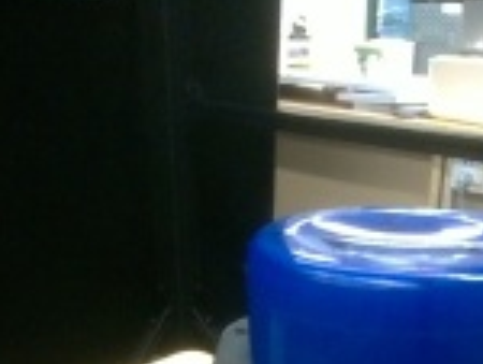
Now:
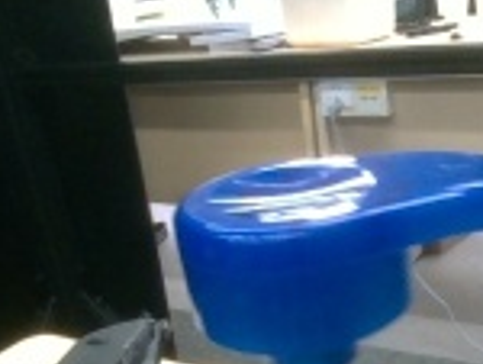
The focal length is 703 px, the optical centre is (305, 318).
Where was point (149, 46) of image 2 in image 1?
[296, 93]
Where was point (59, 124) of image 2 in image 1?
[210, 153]
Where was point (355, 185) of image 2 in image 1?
moved
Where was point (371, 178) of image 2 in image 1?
moved
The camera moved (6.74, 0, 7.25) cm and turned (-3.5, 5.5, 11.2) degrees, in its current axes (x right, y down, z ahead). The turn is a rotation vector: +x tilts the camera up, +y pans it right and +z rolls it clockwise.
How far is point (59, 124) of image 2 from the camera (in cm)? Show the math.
Same point in image 1: (210, 153)
Lens distortion: small
Corrected for the turn = (210, 153) rotated by (3.5, -5.5, -11.2) degrees = (103, 133)
Disparity in x = 103 − 59 = 44 px
Pixels from centre = 103 − 305 = -202 px
Depth = (focal length × move right − pixels from centre × move ahead) ÷ disparity = (703 × 6.74 − (-202) × 7.25) ÷ 44 = (4738.22 − (-1464.5)) ÷ 44 = 6202.72 ÷ 44 = 141.0 cm
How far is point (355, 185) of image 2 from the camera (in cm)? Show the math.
Same point in image 1: it moved, so can't triangulate
Estimated depth ≈ 9.4 cm
